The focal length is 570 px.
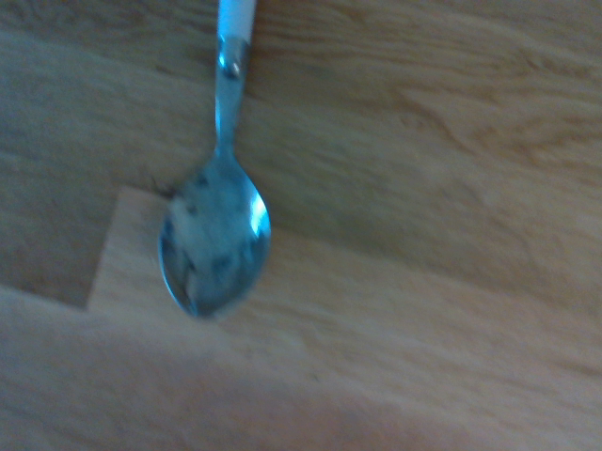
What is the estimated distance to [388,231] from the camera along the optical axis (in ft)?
0.786

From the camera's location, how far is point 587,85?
250 millimetres

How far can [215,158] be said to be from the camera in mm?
242

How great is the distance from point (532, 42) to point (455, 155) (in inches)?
2.47

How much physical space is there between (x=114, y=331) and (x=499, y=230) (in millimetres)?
164

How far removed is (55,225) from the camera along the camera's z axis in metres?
0.241

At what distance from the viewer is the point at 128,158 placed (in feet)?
0.808

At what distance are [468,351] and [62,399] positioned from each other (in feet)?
0.535

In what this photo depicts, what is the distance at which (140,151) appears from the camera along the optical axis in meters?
0.247

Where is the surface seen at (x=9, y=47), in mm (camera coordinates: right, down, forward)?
(-130, -77, 257)

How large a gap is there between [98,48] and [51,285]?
106 millimetres

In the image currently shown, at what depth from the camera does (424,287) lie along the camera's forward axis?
235mm

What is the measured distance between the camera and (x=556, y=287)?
0.234m

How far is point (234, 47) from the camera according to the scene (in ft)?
0.787

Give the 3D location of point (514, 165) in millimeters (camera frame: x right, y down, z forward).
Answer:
(90, -23, 244)

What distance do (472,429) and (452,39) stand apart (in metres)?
0.165

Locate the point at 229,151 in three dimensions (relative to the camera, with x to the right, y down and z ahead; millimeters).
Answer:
(-31, -29, 243)

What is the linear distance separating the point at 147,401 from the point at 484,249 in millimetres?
150
